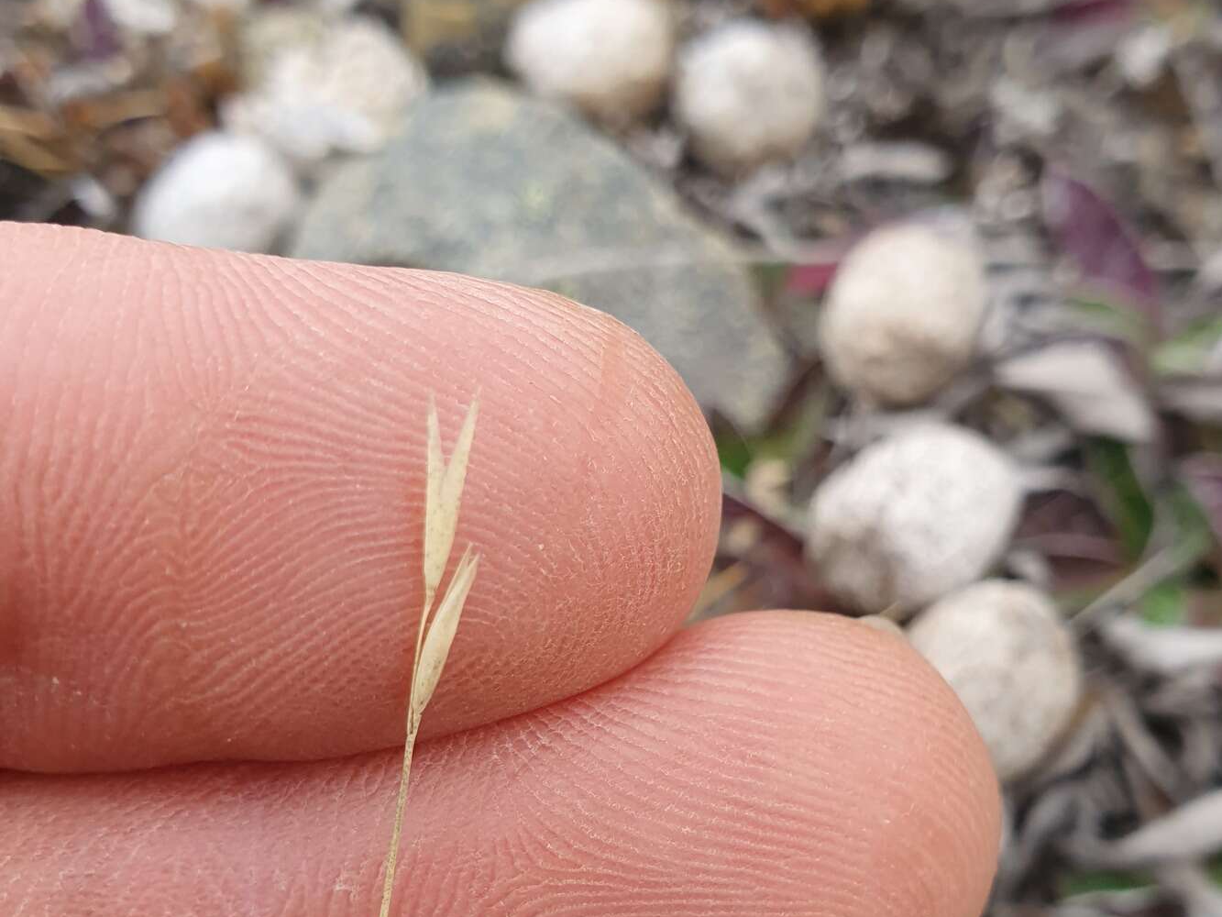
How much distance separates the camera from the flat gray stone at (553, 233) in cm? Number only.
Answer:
10.8
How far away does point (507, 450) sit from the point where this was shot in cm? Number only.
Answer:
7.2
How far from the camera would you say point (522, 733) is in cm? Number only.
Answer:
7.6
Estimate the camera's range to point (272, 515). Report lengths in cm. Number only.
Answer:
7.1
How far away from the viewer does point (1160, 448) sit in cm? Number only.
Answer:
10.4
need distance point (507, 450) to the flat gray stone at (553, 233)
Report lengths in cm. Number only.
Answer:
3.8
